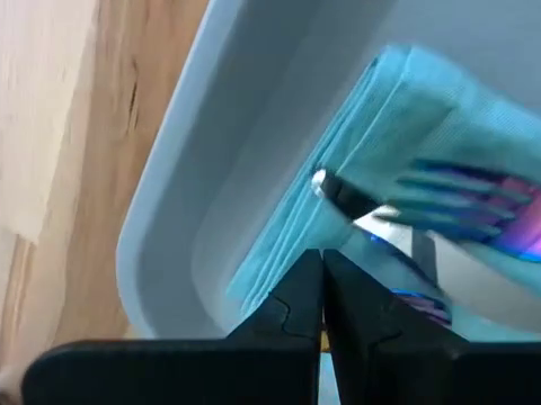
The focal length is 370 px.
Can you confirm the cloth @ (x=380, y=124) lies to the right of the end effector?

yes

